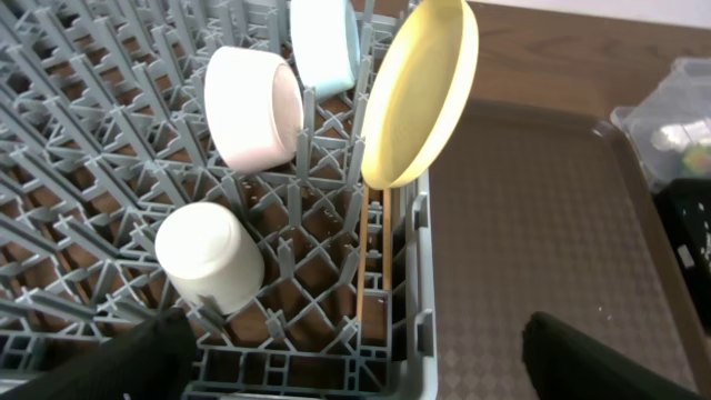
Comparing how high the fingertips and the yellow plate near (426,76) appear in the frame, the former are lower.
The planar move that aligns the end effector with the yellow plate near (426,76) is 65 millimetres right and 27 millimetres up.
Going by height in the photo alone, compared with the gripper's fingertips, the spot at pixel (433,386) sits lower.
